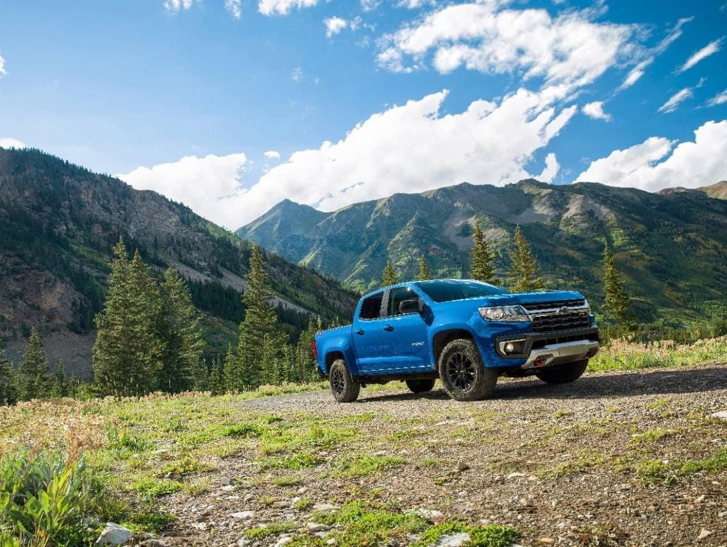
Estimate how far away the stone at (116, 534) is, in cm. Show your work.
Endpoints: (100, 533), (133, 536)
Physical size ≈ 25.1 cm
Size in the image = √((133 − 100)² + (536 − 533)²) = 33 px
Focal length ≈ 490 px
Distance = focal length × physical size ÷ size in the image = 490 × 25.1 ÷ 33 = 372.7 cm
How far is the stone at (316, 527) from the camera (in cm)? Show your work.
Endpoints: (306, 527), (330, 527)
Physical size ≈ 19.4 cm
Size in the image = 330 − 306 = 24 px
Distance = focal length × physical size ÷ size in the image = 490 × 19.4 ÷ 24 = 396.1 cm
